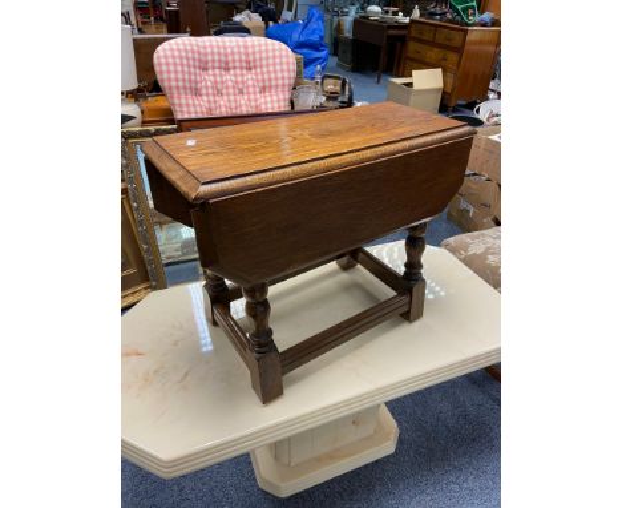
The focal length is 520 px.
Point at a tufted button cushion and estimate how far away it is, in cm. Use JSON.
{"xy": [225, 75], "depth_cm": 178.7}
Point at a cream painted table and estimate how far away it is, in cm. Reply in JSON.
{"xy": [318, 394], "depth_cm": 107.5}
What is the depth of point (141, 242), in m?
1.823
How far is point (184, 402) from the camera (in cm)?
105.8
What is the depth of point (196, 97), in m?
1.770
